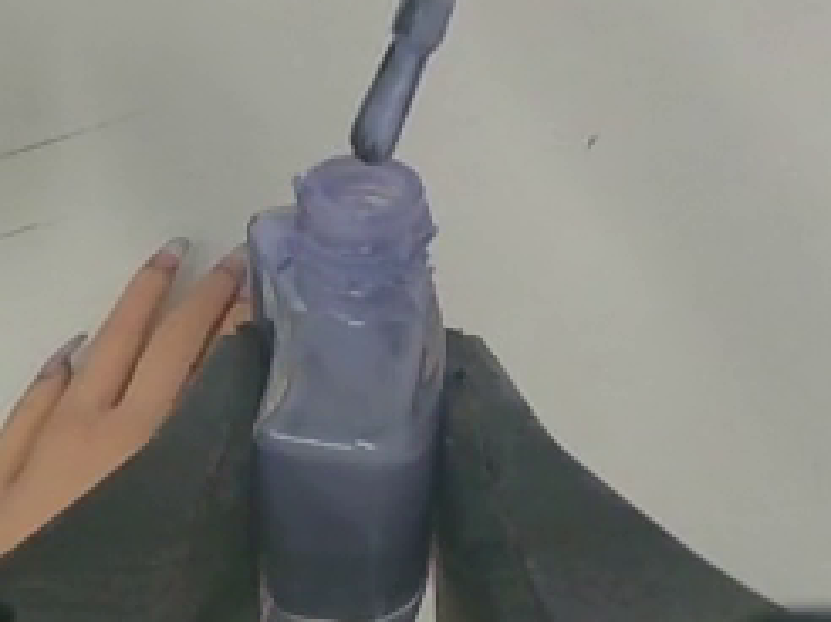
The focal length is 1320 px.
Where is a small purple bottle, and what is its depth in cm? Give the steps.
Pixel: (346, 434)
Edge pixels: (260, 407), (436, 401)
Apparent size = √((436 − 260)² + (407 − 401)²) = 176 px
Actual size ≈ 1.6 cm
Depth = focal length × actual size ÷ apparent size = 1320 × 1.6 ÷ 176 = 12.0 cm
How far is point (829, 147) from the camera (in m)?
0.528
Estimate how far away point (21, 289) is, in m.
0.501
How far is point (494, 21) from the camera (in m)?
0.578
